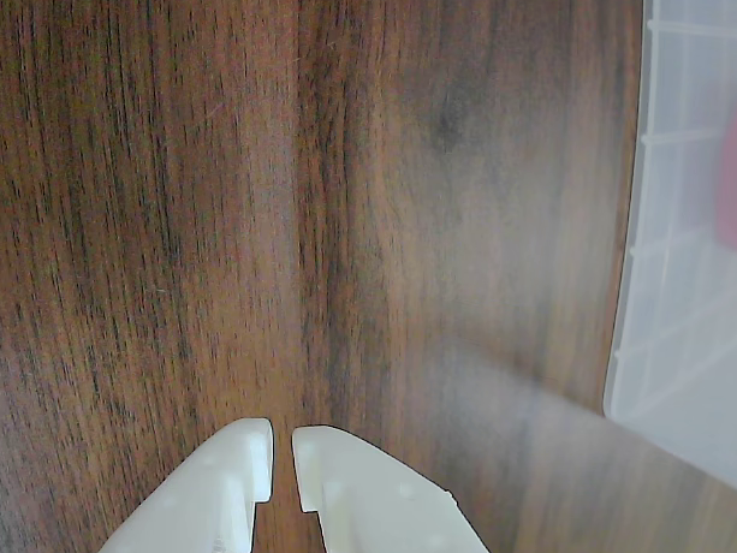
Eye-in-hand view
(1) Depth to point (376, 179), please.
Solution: 17.4 cm
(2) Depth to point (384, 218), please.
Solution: 17.9 cm
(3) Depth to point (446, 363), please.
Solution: 21.1 cm
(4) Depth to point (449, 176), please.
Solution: 18.7 cm
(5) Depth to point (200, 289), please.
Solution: 15.4 cm
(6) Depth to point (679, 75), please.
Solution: 23.0 cm
